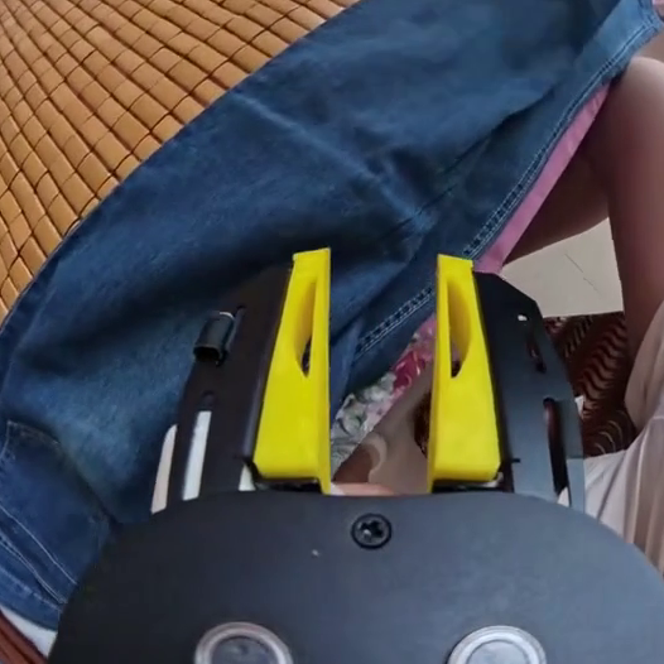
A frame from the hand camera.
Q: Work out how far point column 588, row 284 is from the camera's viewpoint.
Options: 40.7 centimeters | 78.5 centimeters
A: 78.5 centimeters
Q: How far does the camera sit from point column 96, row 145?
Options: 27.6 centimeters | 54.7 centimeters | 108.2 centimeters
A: 27.6 centimeters
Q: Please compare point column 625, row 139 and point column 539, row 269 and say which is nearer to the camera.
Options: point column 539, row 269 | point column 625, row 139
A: point column 625, row 139
